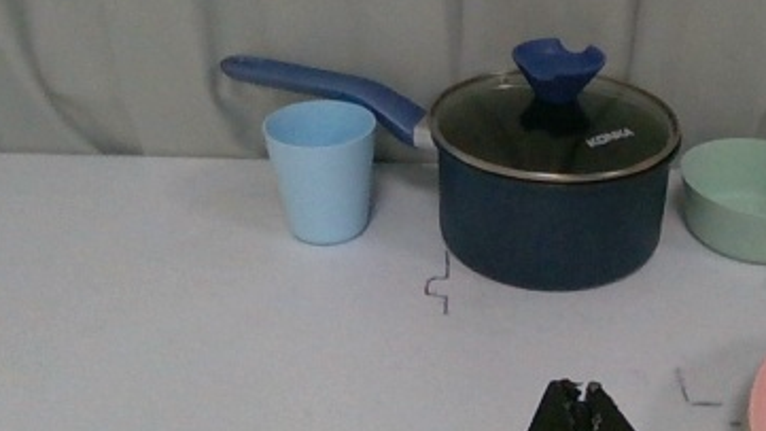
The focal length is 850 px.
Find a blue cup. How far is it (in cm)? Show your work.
Location: (338, 166)
Edges: (319, 100), (319, 243)
Size in pixels = 243 − 100 = 143 px
True size ≈ 10.2 cm
Depth = focal length × true size / size in pixels = 850 × 10.2 / 143 = 60.6 cm
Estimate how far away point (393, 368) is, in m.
0.495
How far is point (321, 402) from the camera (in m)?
0.470
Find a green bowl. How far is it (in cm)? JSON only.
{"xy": [762, 217], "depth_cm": 56.3}
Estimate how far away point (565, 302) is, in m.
0.552
